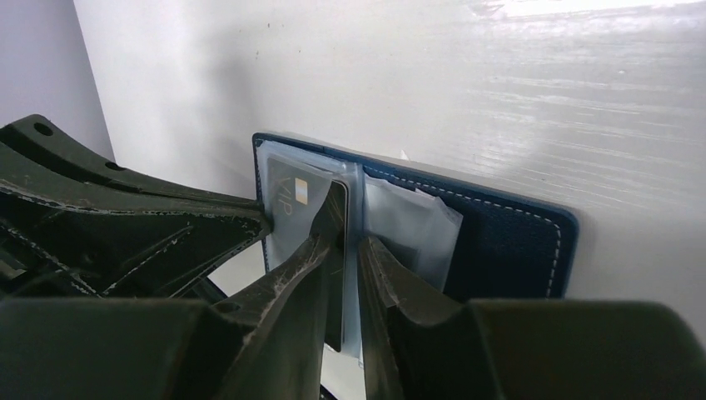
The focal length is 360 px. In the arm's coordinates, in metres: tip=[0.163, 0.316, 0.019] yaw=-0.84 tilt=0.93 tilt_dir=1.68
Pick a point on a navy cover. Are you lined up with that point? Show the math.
Navy cover: pixel (509, 241)
Going straight down, the gripper lands at: (345, 242)
Gap right in the image ≈ 0.061 m
Gap up in the image ≈ 0.022 m
Image right, in the arm's axes = (cos(yaw), sin(yaw)) = (cos(-0.84), sin(-0.84)) = (0.667, -0.745)
Image up, in the arm's axes = (-sin(yaw), cos(yaw)) = (0.745, 0.667)
Move = gap right × image right + gap up × image up = 0.061 × (0.667, -0.745) + 0.022 × (0.745, 0.667) = (0.057, -0.031) m
Goal = tip + move = (0.163, 0.316) + (0.057, -0.031) = (0.220, 0.285) m
Distance to move = √(0.057² + (-0.031)²) = 0.065 m
Lined up (within 0.02 m)? 0.065 ≥ 0.02, so no
